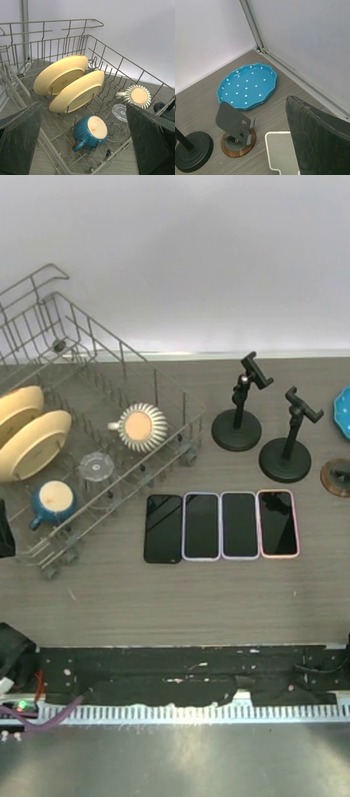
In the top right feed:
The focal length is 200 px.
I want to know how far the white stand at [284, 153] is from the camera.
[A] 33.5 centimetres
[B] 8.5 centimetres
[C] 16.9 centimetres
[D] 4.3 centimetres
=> A
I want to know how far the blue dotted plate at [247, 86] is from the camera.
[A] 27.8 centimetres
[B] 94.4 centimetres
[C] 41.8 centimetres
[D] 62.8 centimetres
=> D
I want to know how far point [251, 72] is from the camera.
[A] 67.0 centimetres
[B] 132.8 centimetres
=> A
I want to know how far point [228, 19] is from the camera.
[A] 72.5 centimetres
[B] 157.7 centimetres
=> A
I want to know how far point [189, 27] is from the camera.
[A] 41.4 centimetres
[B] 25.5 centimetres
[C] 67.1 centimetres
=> C
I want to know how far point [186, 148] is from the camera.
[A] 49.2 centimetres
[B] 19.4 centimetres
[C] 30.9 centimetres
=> A
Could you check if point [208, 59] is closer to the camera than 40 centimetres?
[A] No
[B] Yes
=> A
